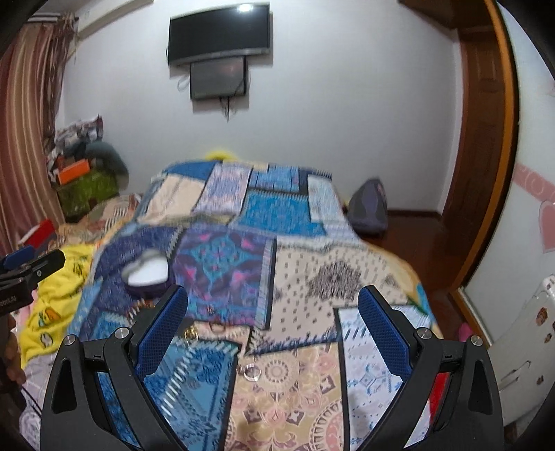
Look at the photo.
From where the picture was taken, point column 292, row 130 is about 141.1cm away.
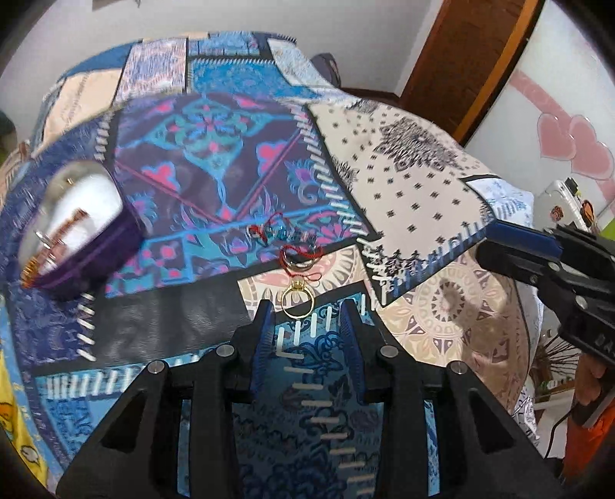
From where the picture was taken, point column 488, row 313 is about 13.4cm away.
